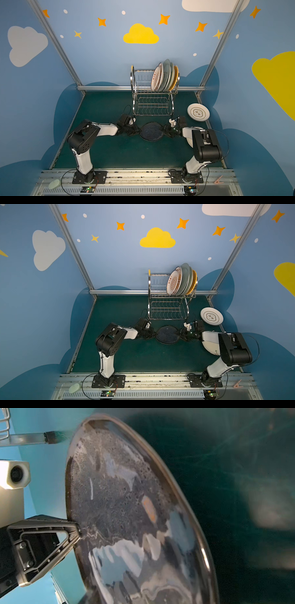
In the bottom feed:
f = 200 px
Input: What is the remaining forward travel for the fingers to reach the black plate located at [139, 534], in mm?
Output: 20 mm
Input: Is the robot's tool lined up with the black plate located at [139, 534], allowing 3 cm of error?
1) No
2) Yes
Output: 2)
